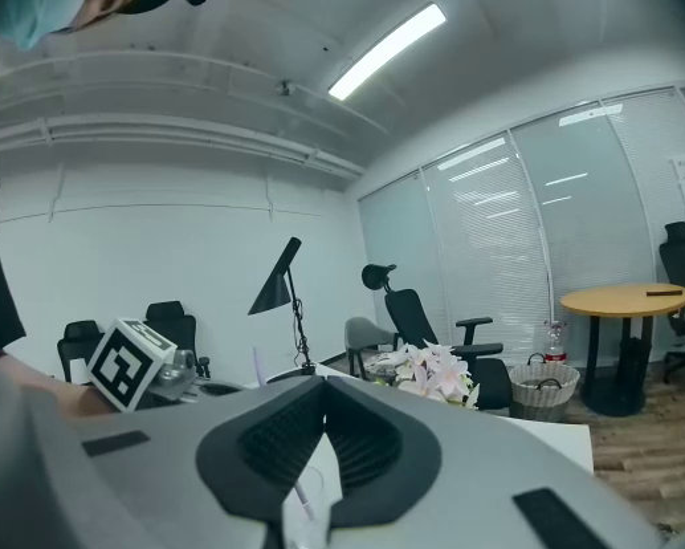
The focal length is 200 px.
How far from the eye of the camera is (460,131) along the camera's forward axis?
1.812 metres

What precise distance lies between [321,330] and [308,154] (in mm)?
2229

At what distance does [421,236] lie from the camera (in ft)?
7.651

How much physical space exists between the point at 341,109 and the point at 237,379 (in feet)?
11.958

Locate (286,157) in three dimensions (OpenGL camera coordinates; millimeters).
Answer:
(-650, 1412, -2162)

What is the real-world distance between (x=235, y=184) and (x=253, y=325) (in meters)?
1.655

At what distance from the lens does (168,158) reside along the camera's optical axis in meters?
1.607

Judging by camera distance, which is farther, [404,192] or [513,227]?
[404,192]

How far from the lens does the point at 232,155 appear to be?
2.102 metres

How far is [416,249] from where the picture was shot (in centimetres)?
239.9

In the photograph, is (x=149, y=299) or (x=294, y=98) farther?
(x=294, y=98)

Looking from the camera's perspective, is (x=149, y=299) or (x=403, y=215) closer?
(x=149, y=299)

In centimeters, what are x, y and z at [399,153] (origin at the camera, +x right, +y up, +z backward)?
(76.6, 161.0, -241.0)

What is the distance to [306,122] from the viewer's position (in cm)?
250.1

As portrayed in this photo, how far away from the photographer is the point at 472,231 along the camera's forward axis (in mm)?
1896

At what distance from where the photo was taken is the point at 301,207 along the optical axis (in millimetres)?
2623

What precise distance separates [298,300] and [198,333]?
161.5cm

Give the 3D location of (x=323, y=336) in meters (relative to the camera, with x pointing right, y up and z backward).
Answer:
(-0.237, -0.799, -2.508)

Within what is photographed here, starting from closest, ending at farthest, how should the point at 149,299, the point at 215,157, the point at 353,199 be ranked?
the point at 149,299 → the point at 215,157 → the point at 353,199

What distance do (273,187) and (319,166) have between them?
2.188 feet

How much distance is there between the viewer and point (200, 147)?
1.851m

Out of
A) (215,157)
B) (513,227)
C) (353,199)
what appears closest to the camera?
(513,227)

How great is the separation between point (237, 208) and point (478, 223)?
103.17 inches
